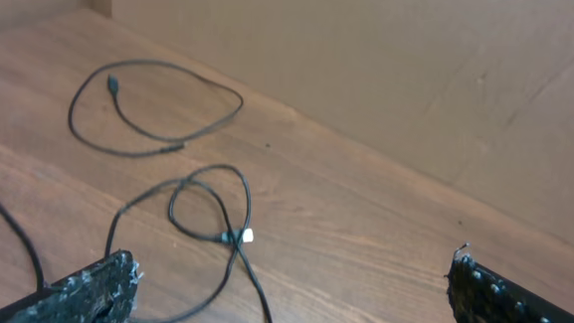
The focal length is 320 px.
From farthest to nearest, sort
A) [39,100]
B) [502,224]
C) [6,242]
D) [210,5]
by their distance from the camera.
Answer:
[502,224]
[210,5]
[39,100]
[6,242]

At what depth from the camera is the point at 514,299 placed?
0.220ft

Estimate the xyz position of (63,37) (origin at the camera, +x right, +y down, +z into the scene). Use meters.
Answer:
(-0.404, -0.225, 0.588)

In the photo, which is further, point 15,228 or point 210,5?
point 210,5

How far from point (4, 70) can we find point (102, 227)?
1.044 ft

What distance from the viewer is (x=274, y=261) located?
0.417 m

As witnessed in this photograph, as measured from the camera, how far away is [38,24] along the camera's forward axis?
0.591 m

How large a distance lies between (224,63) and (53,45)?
0.971 ft

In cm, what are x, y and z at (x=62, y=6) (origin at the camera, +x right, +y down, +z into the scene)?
(-44.4, -30.7, 64.3)

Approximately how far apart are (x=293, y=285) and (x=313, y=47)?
0.429m

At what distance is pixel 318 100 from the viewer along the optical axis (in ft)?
2.202

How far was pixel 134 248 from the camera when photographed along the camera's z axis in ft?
1.204

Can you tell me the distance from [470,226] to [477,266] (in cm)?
63.0

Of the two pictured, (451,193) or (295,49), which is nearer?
(295,49)

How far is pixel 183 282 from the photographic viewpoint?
0.360 m

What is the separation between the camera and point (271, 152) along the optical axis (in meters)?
0.566

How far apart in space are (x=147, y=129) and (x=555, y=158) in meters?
0.751

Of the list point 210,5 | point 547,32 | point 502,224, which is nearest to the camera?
point 547,32

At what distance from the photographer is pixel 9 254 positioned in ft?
1.056

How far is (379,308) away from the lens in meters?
0.422

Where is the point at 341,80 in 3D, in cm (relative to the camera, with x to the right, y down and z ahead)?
(10.8, -16.2, 63.4)

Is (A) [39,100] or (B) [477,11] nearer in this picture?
(A) [39,100]

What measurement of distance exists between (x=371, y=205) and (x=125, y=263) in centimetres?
51.2
